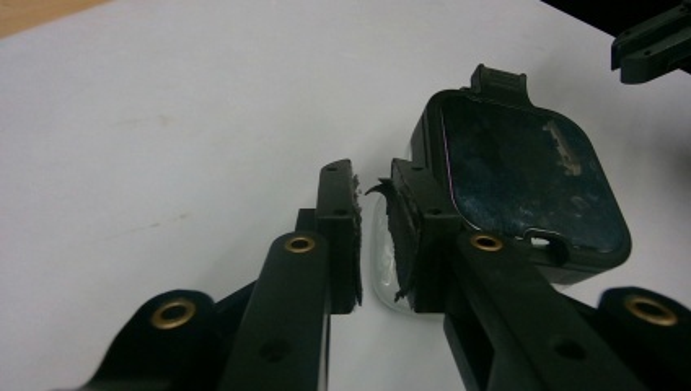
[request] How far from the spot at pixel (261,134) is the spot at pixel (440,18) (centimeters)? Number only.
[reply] 24.6
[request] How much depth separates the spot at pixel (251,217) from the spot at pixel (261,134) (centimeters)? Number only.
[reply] 3.4
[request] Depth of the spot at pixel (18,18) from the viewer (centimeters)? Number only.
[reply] 25.0
